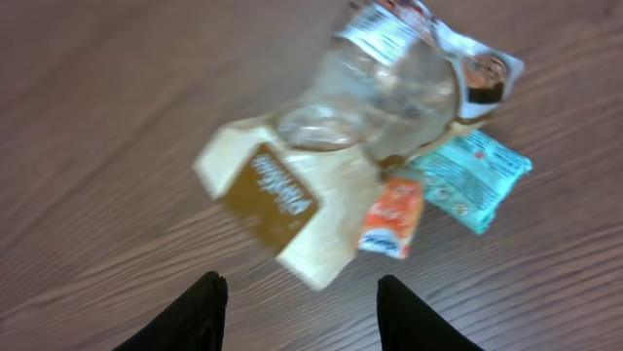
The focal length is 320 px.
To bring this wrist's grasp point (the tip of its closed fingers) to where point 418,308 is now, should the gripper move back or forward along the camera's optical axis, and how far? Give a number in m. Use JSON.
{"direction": "back", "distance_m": 0.024}

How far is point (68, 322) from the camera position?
1.242 feet

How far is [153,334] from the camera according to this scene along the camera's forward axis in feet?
0.197

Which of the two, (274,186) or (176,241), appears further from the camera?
(176,241)

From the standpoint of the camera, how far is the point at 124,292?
1.176 ft

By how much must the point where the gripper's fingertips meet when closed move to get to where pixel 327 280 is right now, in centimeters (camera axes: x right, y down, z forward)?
(1.5, 4.6, 14.7)

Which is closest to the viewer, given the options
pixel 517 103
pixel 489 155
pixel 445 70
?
pixel 445 70

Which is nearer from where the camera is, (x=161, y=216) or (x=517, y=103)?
(x=517, y=103)

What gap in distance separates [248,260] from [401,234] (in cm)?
15.8

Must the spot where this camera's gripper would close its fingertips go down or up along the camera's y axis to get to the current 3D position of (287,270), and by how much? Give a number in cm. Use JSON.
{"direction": "down", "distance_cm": 6.2}

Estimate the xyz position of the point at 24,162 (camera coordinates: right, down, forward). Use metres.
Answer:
(-0.327, -0.014, 0.360)

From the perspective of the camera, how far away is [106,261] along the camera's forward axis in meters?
0.357

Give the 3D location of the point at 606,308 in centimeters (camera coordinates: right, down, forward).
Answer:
(25.7, 11.6, 27.0)

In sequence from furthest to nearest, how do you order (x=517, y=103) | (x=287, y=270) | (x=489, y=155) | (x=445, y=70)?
(x=287, y=270)
(x=517, y=103)
(x=489, y=155)
(x=445, y=70)

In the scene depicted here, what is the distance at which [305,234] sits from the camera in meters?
0.230

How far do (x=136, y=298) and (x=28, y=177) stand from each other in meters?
0.188

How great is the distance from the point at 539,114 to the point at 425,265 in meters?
0.162

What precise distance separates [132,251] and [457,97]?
354 millimetres

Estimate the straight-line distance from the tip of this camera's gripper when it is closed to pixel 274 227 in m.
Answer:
0.147

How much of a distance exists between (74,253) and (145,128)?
0.178m

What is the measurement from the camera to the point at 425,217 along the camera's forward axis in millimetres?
286

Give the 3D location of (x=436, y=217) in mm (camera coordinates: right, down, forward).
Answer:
(116, 39, 285)

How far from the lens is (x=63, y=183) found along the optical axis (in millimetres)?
354

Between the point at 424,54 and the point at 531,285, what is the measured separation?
224 millimetres

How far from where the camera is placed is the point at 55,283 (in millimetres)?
375

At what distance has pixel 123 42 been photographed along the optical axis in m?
0.319

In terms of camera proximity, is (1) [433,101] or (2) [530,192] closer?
(1) [433,101]
